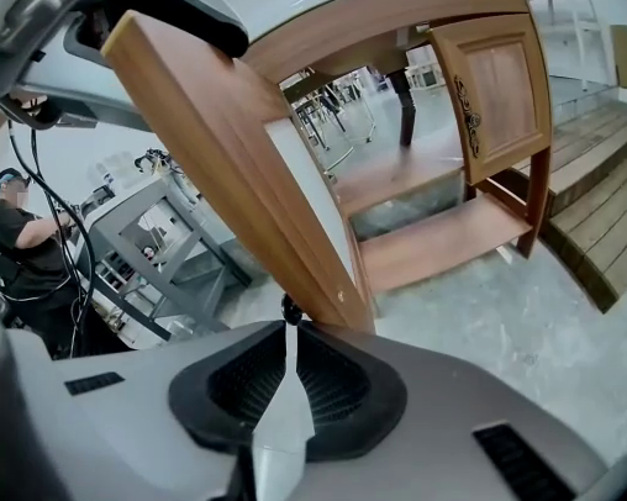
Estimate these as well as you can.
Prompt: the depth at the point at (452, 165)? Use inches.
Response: The depth is 12.6 inches.

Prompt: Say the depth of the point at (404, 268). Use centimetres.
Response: That's 57.5 centimetres.

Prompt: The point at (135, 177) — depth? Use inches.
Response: Depth: 96.4 inches.

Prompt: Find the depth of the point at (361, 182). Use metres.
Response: Roughly 0.438 metres from the viewpoint.

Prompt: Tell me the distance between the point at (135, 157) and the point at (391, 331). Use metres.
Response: Approximately 4.838 metres.

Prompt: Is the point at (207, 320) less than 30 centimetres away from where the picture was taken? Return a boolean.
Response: false

